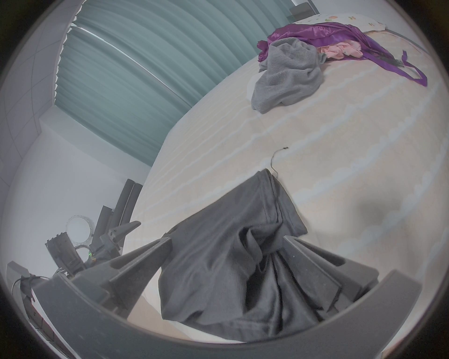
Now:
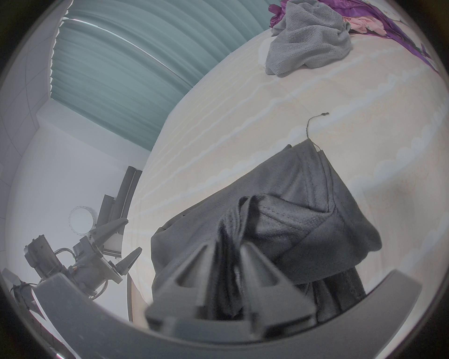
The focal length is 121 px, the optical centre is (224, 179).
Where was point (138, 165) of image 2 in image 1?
[137, 179]
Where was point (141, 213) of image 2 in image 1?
[144, 223]
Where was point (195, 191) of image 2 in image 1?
[196, 203]
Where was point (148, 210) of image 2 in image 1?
[153, 219]
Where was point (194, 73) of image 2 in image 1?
[194, 94]
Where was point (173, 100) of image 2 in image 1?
[173, 118]
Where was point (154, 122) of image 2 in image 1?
[154, 138]
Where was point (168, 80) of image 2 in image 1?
[168, 99]
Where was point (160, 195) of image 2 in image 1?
[165, 206]
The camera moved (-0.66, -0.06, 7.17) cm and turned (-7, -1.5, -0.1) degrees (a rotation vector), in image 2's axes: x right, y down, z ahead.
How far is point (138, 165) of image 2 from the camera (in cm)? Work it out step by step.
In image 1: (137, 179)
Lens distortion: too large to triangulate
Depth by eye: about 203.0 cm
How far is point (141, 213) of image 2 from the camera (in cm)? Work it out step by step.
In image 1: (144, 223)
Lens distortion: too large to triangulate
Depth by eye: about 44.2 cm
